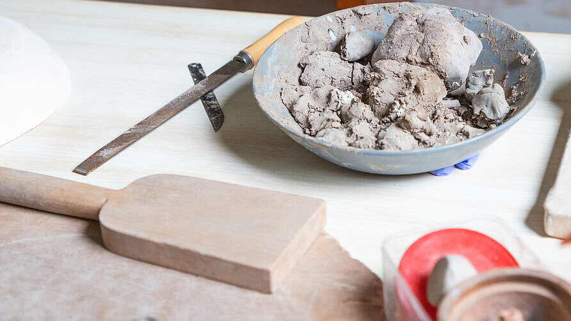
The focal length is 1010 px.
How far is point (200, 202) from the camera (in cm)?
76.2
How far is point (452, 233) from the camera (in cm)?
71.7
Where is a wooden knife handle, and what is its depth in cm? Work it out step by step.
Location: (271, 38)
Endpoints: (249, 54), (302, 17)
Apparent size = √((302 - 249)² + (54 - 17)²) = 65 px
Real size ≈ 6.4 cm
Depth = focal length × real size / apparent size = 1010 × 6.4 / 65 = 99.4 cm
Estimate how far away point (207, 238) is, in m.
0.730
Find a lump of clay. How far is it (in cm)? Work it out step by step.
Location: (431, 43)
Endpoints: (387, 32), (477, 55)
Apparent size = √((477 - 387)² + (55 - 32)²) = 93 px
Real size ≈ 7.9 cm
Depth = focal length × real size / apparent size = 1010 × 7.9 / 93 = 85.8 cm
